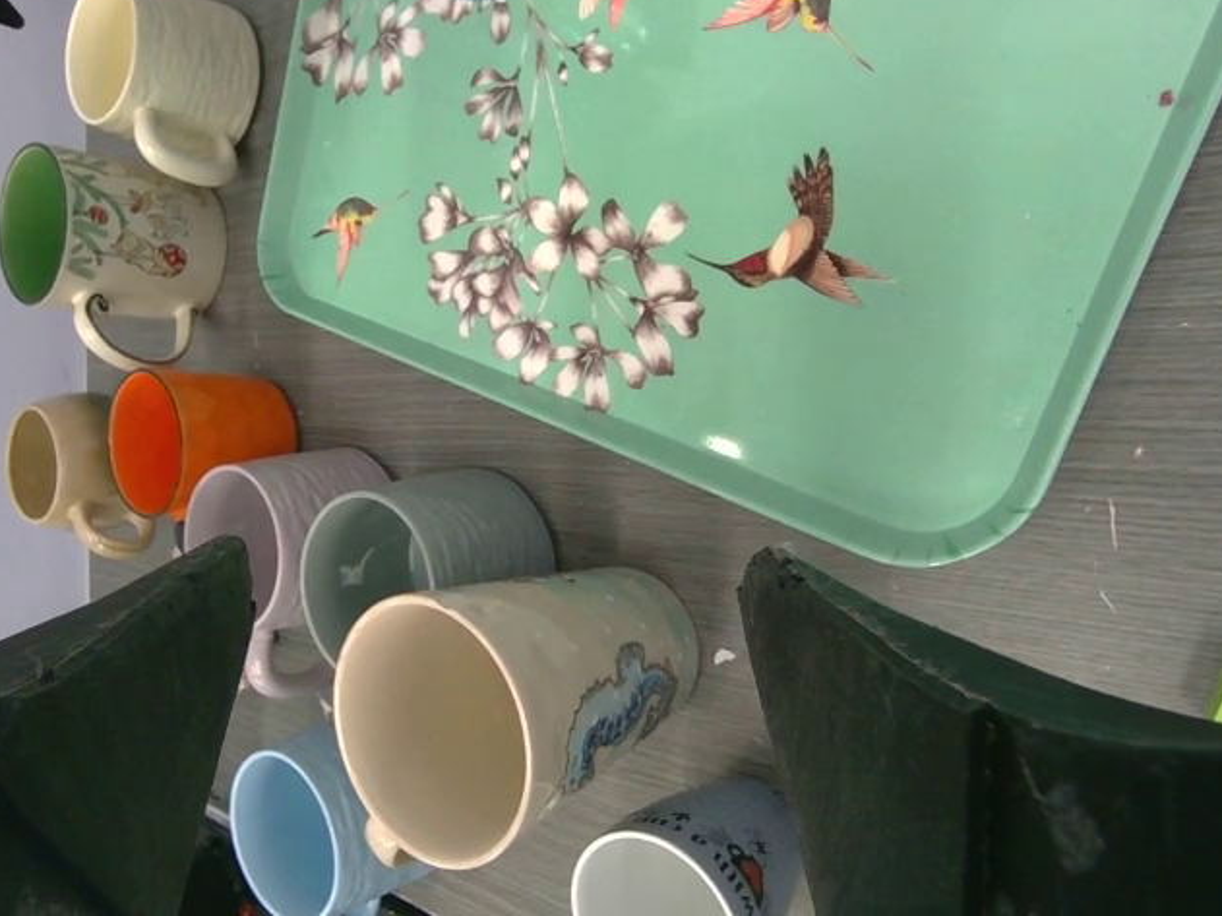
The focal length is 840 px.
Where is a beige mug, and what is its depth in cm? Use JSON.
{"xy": [61, 485], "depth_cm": 56.3}
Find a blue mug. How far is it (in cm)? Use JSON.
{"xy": [306, 872], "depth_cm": 45.1}
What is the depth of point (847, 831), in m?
0.10
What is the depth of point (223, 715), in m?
0.14
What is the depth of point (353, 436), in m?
0.51
